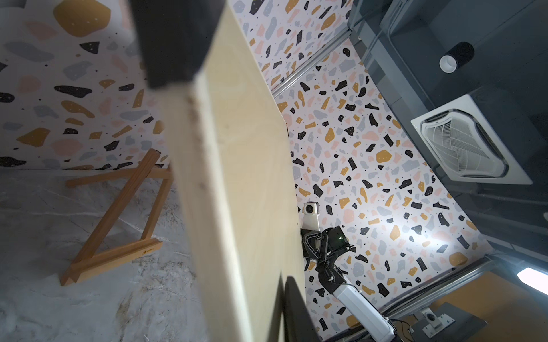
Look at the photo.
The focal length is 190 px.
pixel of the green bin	Not in view.
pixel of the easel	(x=116, y=207)
